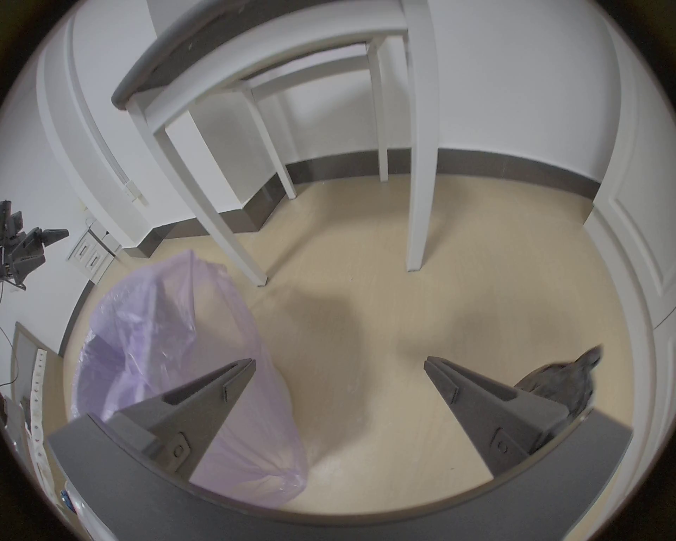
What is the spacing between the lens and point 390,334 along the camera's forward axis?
0.280 metres

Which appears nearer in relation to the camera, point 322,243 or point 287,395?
point 287,395

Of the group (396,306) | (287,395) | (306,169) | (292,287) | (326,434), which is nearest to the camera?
(326,434)

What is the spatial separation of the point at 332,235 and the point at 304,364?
0.304 meters

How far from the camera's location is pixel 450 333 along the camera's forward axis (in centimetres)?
25.5

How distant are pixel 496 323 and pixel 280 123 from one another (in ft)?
2.606

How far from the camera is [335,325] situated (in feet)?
1.020

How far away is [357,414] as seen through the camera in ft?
0.715

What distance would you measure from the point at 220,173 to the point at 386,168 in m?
0.492

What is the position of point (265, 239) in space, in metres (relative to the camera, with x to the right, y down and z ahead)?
(-0.211, -0.093, 0.511)

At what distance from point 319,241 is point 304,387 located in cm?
32.2

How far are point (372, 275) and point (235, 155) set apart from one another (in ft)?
1.638

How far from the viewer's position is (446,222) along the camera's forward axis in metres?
0.395

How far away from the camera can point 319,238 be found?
45.8 cm

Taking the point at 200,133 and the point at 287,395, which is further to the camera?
the point at 200,133

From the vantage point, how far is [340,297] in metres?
0.342

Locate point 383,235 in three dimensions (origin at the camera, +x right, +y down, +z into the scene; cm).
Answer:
(10.8, -8.4, 41.5)

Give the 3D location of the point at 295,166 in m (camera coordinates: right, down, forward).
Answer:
(-0.159, -0.399, 0.627)

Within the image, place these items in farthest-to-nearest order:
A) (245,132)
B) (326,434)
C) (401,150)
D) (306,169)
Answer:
1. (306,169)
2. (401,150)
3. (245,132)
4. (326,434)

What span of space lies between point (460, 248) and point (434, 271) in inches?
3.65

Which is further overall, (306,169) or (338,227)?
(306,169)

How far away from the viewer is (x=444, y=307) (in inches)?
11.10

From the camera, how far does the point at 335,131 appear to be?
0.502m
